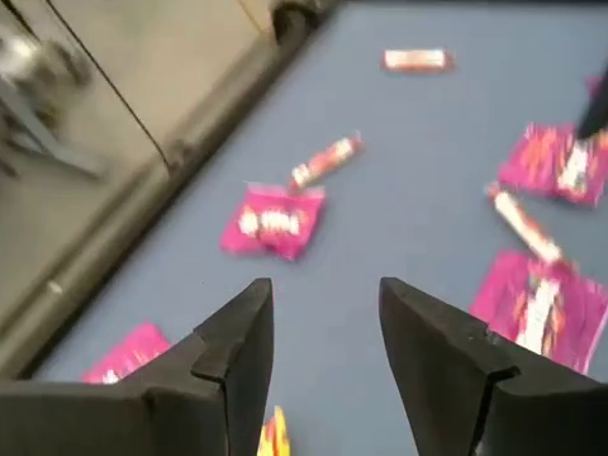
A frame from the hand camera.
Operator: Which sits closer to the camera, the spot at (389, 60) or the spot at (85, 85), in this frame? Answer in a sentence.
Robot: It's the spot at (389, 60).
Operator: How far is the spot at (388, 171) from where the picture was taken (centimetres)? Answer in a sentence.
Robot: The camera is 37.5 centimetres from the spot at (388, 171).
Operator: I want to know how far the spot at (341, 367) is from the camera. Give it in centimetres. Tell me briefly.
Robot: About 27.8 centimetres.
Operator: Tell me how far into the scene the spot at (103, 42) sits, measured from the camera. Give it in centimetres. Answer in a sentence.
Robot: The camera is 281.2 centimetres from the spot at (103, 42).
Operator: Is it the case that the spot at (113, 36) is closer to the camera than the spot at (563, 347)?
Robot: no
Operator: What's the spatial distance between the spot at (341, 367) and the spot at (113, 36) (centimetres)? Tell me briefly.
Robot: About 324.0 centimetres.
